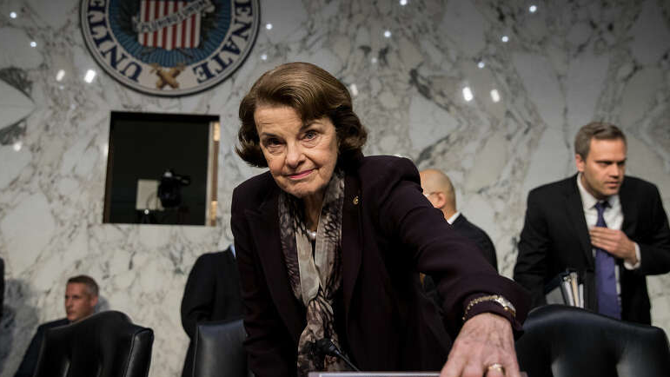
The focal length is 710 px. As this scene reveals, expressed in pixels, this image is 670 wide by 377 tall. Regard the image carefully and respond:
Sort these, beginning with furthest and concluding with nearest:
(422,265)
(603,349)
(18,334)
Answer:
(18,334) → (603,349) → (422,265)

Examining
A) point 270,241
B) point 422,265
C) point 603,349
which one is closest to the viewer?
point 422,265

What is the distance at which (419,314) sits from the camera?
1.46 meters

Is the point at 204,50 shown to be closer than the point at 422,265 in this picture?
No

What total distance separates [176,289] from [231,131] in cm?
110

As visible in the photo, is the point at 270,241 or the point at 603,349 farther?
the point at 603,349

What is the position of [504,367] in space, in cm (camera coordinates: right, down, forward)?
(22, 23, 91)

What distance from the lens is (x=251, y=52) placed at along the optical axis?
15.9 feet

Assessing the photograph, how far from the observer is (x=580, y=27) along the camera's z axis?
199 inches

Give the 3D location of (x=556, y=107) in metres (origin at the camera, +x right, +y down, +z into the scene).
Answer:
(1.53, -0.56, 4.93)

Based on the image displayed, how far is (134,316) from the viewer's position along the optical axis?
14.6 feet

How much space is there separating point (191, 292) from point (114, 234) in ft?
3.32

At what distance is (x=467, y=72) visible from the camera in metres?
4.95

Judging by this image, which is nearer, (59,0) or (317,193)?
(317,193)

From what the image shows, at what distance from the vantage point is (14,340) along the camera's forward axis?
439cm

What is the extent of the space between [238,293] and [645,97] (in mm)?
3185

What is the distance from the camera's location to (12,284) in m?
4.43

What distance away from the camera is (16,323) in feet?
14.4

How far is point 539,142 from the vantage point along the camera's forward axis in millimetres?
4878

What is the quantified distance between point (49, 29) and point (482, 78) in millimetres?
2940

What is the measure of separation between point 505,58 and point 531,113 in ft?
1.40

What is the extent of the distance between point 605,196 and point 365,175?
6.81 ft

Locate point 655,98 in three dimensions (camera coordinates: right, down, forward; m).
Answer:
(2.24, -0.63, 4.98)
